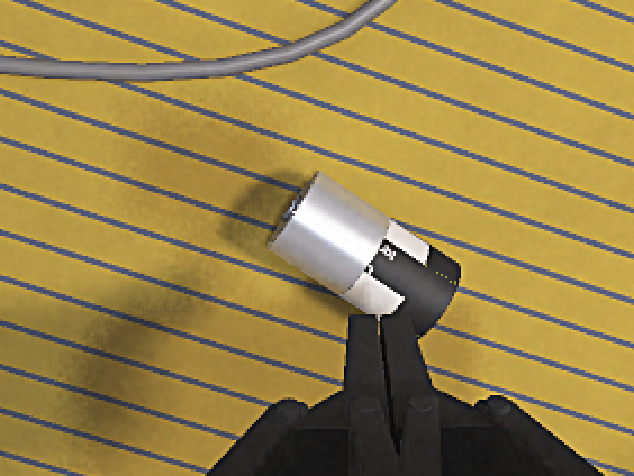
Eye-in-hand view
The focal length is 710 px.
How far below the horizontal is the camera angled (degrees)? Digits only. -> 79
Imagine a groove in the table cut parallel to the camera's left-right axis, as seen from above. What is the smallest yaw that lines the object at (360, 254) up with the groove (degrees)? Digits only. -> 34
